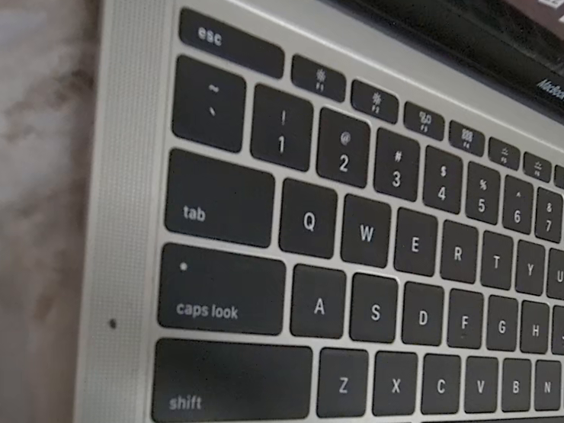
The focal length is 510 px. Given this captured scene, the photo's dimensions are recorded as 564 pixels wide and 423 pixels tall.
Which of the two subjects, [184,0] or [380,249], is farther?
[380,249]

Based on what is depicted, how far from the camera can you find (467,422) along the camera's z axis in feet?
0.489

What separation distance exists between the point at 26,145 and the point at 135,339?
3.9 cm

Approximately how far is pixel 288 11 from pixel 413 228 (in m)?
0.061

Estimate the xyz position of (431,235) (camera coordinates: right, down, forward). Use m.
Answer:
(0.042, 0.007, 0.148)

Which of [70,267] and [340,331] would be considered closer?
[70,267]

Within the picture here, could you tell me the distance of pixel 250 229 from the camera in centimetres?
11.4

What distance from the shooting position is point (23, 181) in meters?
0.094

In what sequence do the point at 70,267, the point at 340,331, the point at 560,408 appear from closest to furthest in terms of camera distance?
1. the point at 70,267
2. the point at 340,331
3. the point at 560,408

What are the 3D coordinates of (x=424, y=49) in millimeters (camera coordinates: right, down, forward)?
(40, -41, 157)

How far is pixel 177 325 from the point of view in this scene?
3.99 inches

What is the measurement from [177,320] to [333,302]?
0.041m

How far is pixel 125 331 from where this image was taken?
95mm

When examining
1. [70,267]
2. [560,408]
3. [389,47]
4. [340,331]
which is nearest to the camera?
[70,267]

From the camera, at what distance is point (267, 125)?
0.393 feet

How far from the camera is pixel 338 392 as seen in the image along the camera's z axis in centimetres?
12.3

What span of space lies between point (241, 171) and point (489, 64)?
97mm

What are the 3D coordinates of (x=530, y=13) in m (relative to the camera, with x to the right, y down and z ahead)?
(0.069, -0.050, 0.160)

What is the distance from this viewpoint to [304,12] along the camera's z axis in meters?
0.131

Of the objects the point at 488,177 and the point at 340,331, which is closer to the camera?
the point at 340,331

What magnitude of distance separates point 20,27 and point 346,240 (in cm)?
8.0

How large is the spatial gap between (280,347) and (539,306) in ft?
0.350

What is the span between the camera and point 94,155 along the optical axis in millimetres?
97
